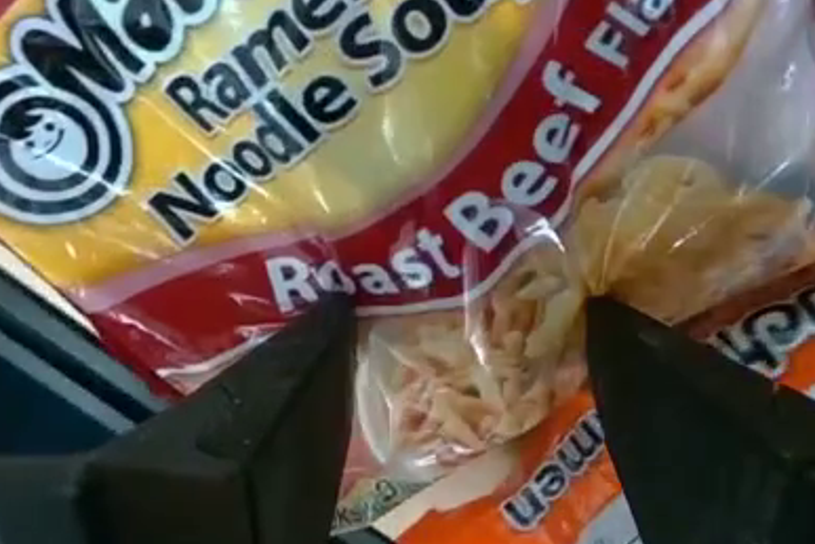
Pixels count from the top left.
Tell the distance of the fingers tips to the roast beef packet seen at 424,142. I estimate 36 mm.
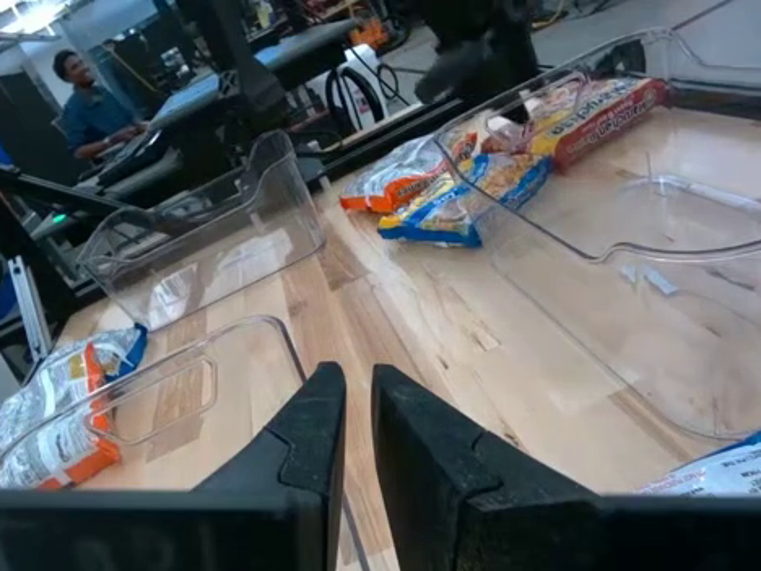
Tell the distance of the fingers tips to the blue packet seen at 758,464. I estimate 121 mm.
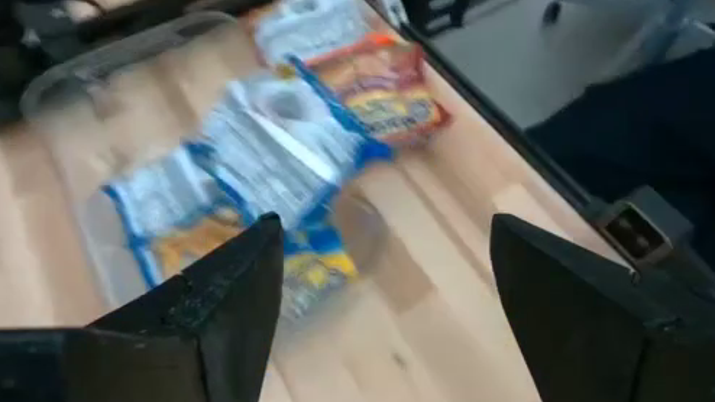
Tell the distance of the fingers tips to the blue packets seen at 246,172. I estimate 235 mm.
